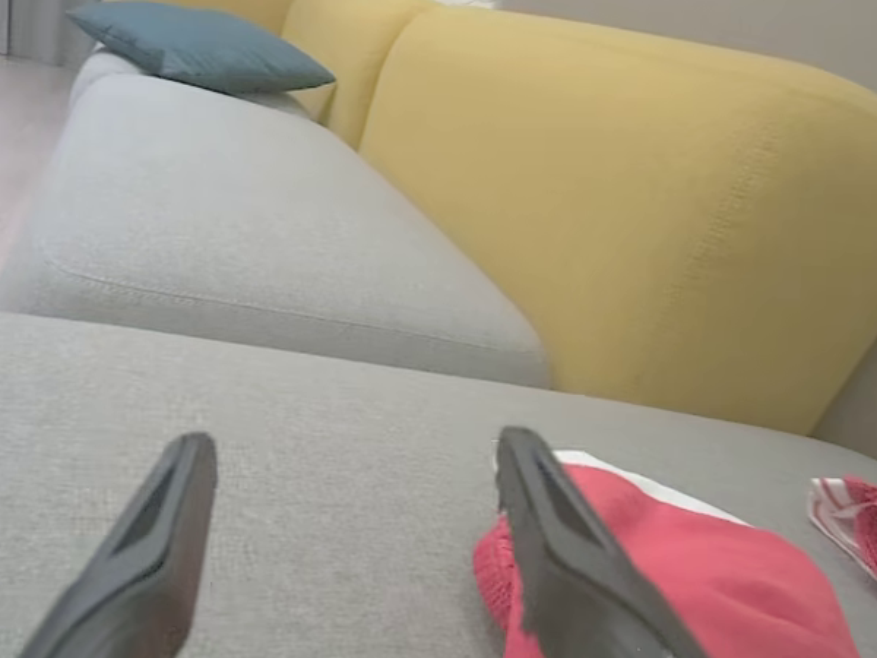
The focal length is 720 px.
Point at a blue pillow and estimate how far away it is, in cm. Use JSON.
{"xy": [198, 47], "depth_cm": 157.6}
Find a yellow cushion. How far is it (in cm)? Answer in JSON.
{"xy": [684, 189], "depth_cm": 69.7}
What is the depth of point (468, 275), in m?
0.890
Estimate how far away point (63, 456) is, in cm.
31.2
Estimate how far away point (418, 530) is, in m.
0.334
